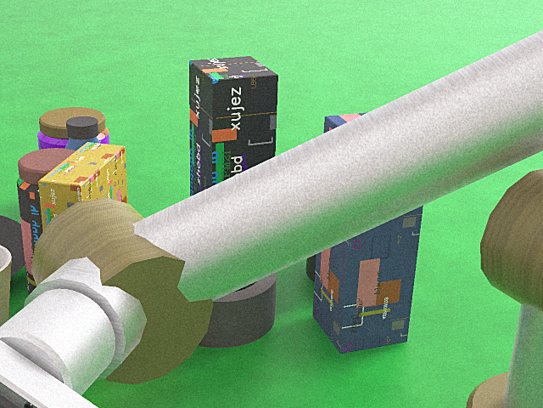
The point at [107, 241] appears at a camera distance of 56.6 cm.
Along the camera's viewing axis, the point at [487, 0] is 231.6 cm out.
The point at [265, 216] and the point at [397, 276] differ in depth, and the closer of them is the point at [265, 216].
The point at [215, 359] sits 73.5 cm from the camera.
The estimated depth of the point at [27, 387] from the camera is 45.7 cm.
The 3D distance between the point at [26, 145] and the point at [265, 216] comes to 73.3 cm.
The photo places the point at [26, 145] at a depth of 119.3 cm.
